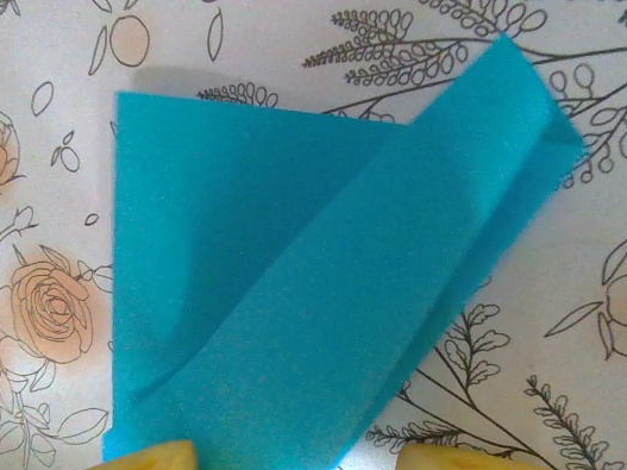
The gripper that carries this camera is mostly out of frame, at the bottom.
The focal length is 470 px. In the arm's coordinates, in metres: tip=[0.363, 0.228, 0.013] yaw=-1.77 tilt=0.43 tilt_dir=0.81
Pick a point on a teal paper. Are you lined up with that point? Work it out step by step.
Teal paper: pixel (301, 252)
Spot straight below the gripper: (306, 462)
Offset right in the picture ≈ 0.001 m
Offset up in the picture ≈ 0.043 m
Picture right, in the arm's axes = (cos(yaw), sin(yaw)) = (cos(-1.77), sin(-1.77)) = (-0.198, -0.980)
Picture up, in the arm's axes = (-sin(yaw), cos(yaw)) = (0.980, -0.198)
Move = offset right * picture right + offset up * picture up = 0.001 * (-0.198, -0.980) + 0.043 * (0.980, -0.198) = (0.042, -0.009) m
New position = tip + move = (0.363, 0.228) + (0.042, -0.009) = (0.405, 0.219) m
Length of the move = sqrt(0.042^2 + (-0.009)^2) = 0.043 m
Lined up (within 0.02 m)? 0.043 >= 0.02, so no
